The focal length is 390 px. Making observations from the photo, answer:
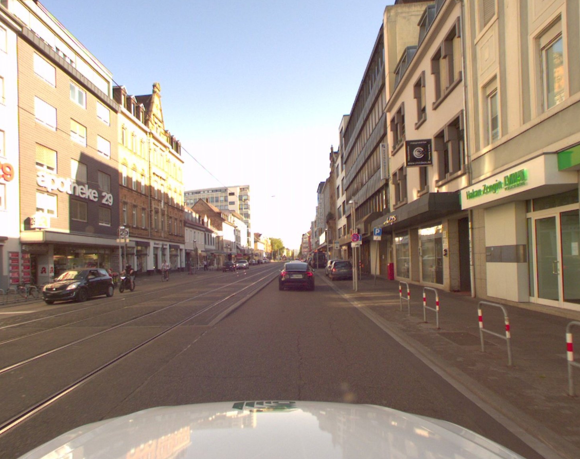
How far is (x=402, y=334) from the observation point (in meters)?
8.05

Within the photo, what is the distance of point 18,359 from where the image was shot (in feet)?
19.1

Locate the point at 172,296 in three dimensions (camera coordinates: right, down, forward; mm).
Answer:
(-5403, 3001, 16899)

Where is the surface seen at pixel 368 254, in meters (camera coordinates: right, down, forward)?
(6.91, 2.30, 35.72)

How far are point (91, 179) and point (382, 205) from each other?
76.6ft

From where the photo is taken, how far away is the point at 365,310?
12.2 meters

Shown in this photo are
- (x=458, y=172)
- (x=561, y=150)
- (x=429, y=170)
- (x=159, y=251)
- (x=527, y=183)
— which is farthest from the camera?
(x=159, y=251)

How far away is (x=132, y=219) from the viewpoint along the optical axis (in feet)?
126

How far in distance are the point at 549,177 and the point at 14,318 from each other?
14.4 m

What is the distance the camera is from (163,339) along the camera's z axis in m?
7.28

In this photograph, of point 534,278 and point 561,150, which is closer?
point 561,150

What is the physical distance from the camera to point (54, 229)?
83.9 ft

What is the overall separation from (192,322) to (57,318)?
4.54m

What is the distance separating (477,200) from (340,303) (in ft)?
18.3

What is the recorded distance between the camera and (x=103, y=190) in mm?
32931

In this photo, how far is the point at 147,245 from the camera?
41674 mm

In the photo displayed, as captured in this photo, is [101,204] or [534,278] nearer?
[534,278]

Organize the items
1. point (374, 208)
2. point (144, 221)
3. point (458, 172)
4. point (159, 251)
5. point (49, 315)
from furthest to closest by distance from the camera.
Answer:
point (159, 251)
point (144, 221)
point (374, 208)
point (458, 172)
point (49, 315)

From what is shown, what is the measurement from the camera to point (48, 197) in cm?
2550

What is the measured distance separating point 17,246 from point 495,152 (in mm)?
24939

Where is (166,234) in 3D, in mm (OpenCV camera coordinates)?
(-15971, 715, 48156)

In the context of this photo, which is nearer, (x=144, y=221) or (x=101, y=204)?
(x=101, y=204)

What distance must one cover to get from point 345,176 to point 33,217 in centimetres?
3653
